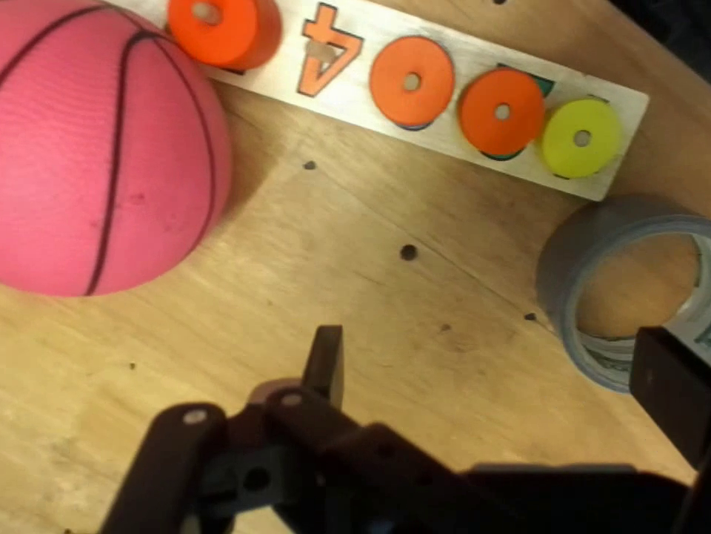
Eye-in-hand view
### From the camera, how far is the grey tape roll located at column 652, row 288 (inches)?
About 11.2 inches

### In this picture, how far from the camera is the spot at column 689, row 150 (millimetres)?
About 260 millimetres

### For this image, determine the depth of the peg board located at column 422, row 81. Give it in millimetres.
About 232 millimetres

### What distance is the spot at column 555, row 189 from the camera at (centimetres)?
About 27.3 centimetres

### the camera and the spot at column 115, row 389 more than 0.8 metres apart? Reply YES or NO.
NO

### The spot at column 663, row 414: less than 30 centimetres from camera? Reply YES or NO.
YES

